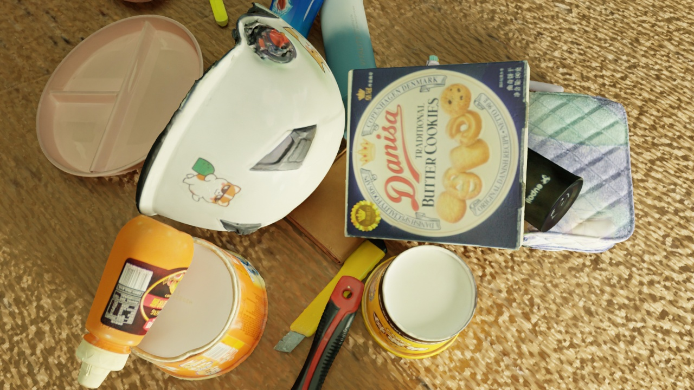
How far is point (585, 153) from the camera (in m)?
0.566
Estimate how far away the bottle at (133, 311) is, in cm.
43.3
